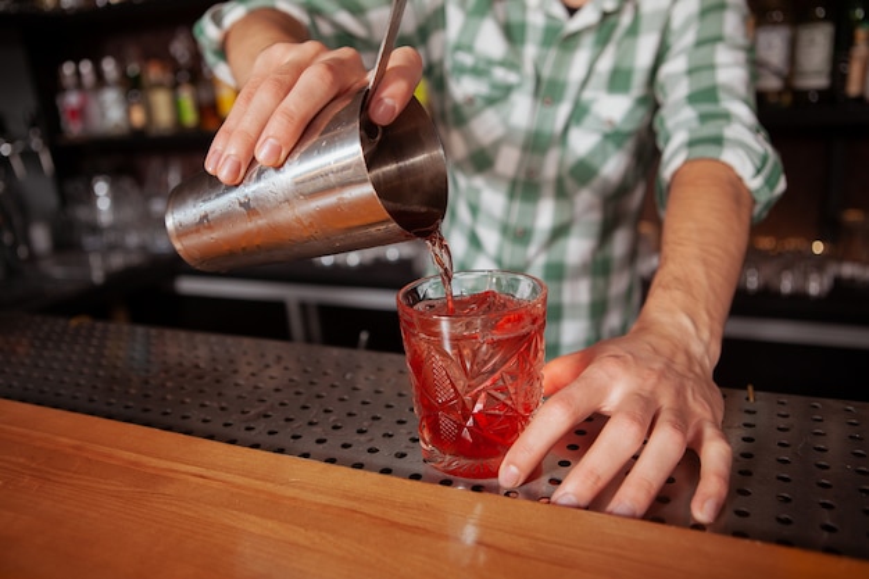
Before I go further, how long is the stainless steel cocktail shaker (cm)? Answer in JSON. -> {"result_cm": 16.5}
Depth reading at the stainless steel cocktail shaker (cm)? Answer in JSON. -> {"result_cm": 60.3}
